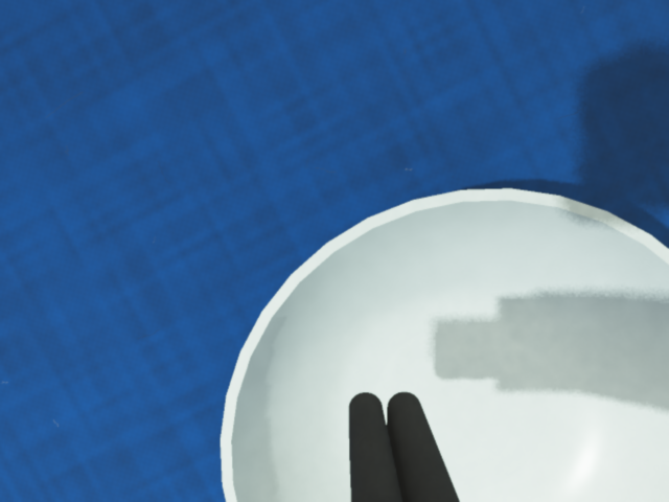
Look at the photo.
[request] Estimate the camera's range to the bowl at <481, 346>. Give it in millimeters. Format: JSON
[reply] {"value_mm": 176}
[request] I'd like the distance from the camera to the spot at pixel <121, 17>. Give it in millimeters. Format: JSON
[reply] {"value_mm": 177}
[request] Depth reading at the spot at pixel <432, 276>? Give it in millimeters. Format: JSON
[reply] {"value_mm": 169}
